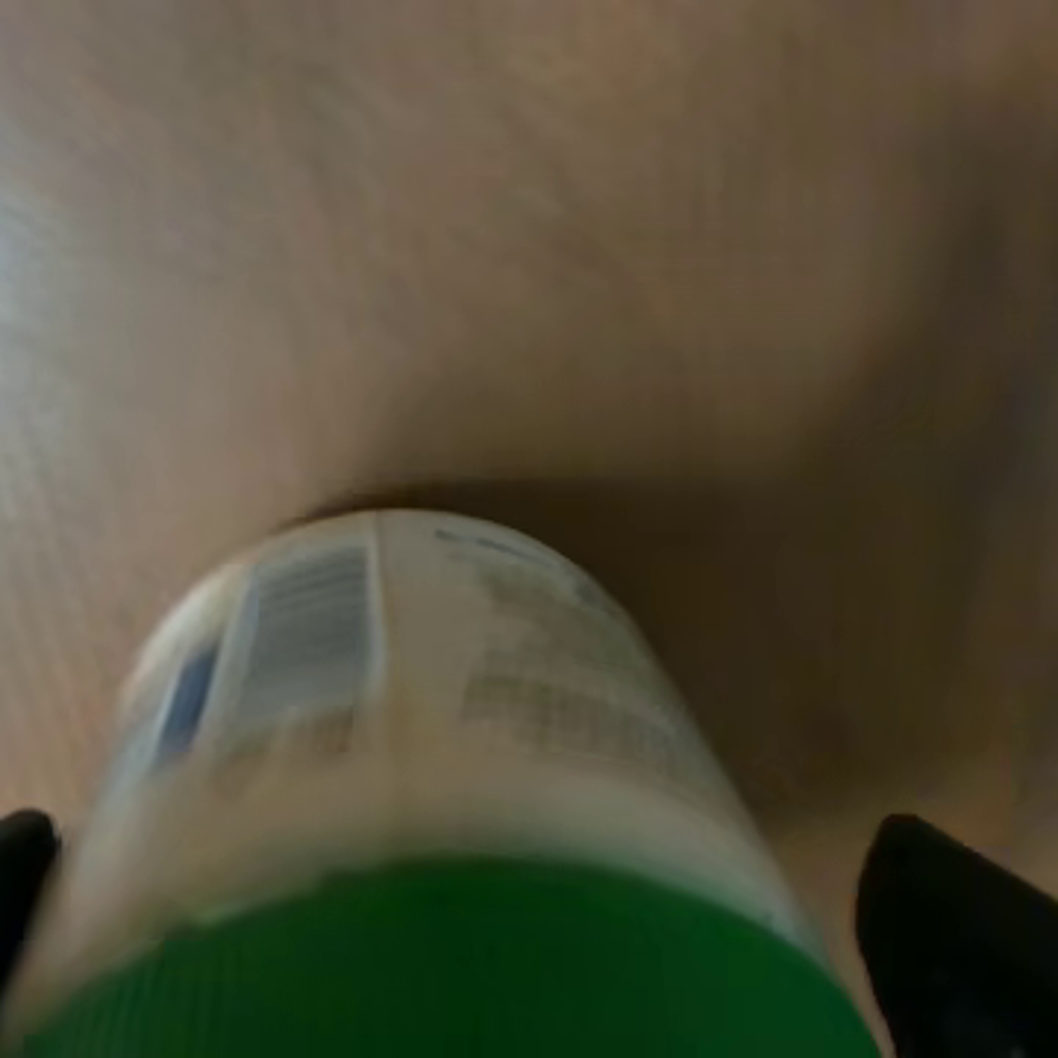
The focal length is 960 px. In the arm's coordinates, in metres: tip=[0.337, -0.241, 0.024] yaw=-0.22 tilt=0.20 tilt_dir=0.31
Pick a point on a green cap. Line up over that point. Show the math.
Green cap: at (448, 985)
Spot straight below the gripper: (403, 699)
Offset right in the image ≈ -0.006 m, after correcting for the viewing angle (in raw pixels, the point is right of the landing spot)
Offset up in the image ≈ 0.020 m, after correcting for the viewing angle (in raw pixels, the point is below the landing spot)
Image right, in the arm's axes = (cos(yaw), sin(yaw)) = (cos(-0.22), sin(-0.22)) = (0.976, -0.218)
Image up, in the arm's axes = (-sin(yaw), cos(yaw)) = (0.218, 0.976)
Move = offset right × image right + offset up × image up = -0.006 × (0.976, -0.218) + 0.020 × (0.218, 0.976) = (-0.001, 0.021) m
New position = tip + move = (0.337, -0.241) + (-0.001, 0.021) = (0.336, -0.220) m
Length of the move = √((-0.001)² + 0.021²) = 0.021 m
Lined up already (within 0.02 m)? 0.021 ≥ 0.02, so no
